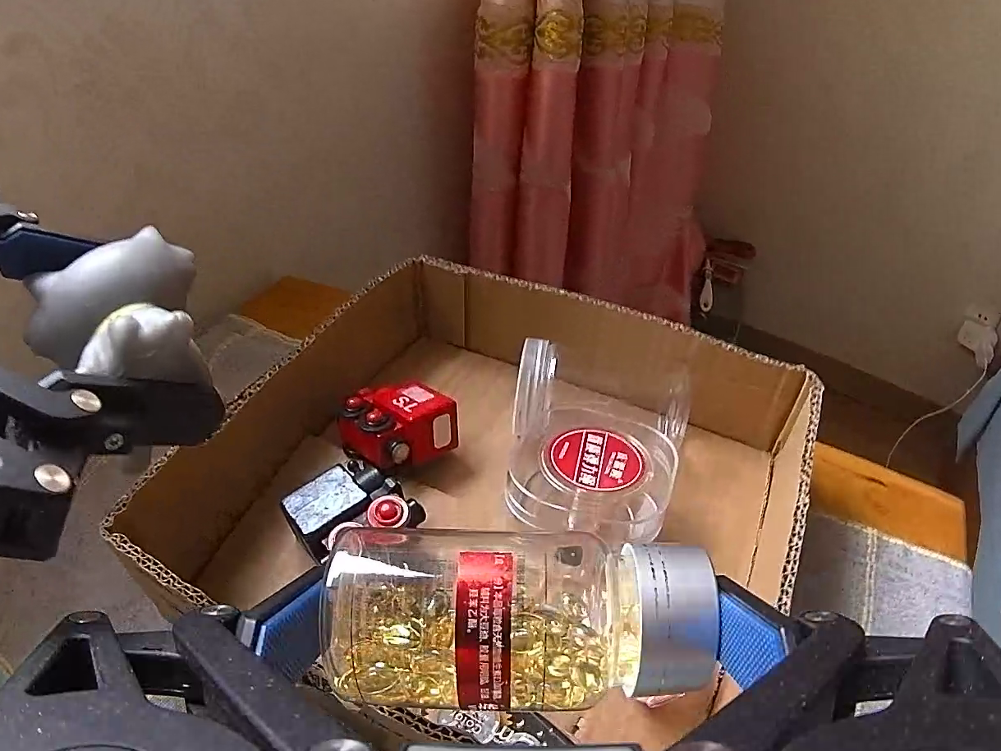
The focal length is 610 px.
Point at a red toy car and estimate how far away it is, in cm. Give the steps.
Position in the image: (407, 424)
Endpoints: (340, 434), (457, 418)
Size in pixels = sqrt((457 - 340)^2 + (434 - 418)^2) = 118 px
Actual size ≈ 6.1 cm
Distance = focal length * actual size / size in pixels = 610 * 6.1 / 118 = 31.5 cm
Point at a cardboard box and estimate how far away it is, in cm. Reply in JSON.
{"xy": [202, 532], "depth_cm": 26.0}
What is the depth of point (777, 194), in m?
1.100
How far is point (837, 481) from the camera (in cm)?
34.8
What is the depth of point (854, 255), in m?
1.094
